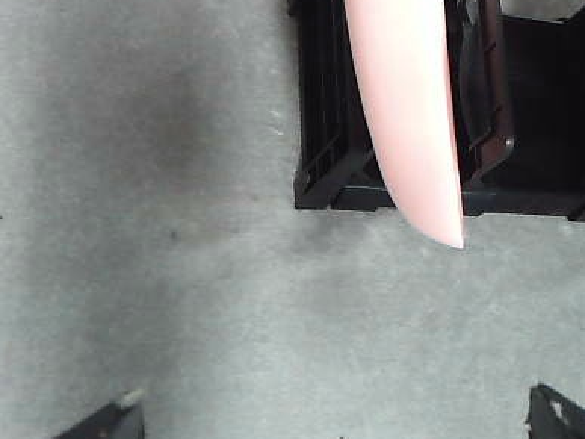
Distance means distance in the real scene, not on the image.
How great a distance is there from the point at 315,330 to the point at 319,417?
0.131ft

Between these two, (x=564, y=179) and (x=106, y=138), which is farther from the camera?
(x=564, y=179)

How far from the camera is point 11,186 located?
0.31m

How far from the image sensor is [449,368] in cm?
33.8

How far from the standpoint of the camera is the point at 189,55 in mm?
348

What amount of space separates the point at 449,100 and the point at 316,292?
5.89 inches

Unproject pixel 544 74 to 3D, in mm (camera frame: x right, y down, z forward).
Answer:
(146, -84, 393)

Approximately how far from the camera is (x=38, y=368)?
29.0 centimetres

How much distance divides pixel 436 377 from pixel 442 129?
6.66 inches

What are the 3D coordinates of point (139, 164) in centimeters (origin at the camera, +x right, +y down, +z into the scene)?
(-7.1, -2.6, 32.6)

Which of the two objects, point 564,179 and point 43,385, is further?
point 564,179

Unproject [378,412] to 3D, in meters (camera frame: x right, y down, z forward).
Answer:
(0.041, 0.092, 0.323)

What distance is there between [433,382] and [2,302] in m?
0.20

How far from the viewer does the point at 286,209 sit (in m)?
0.34

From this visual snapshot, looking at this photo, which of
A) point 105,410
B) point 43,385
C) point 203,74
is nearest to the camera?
point 105,410

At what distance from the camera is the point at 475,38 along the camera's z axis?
0.36 meters

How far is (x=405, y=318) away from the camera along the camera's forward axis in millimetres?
339

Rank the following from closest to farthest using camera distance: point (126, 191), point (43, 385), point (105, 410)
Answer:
point (105, 410), point (43, 385), point (126, 191)

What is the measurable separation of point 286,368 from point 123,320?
0.08 m

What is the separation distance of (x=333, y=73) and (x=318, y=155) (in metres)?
0.04

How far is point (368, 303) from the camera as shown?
1.104 feet

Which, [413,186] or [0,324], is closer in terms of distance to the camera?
[413,186]

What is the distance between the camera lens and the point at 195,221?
32.5 centimetres
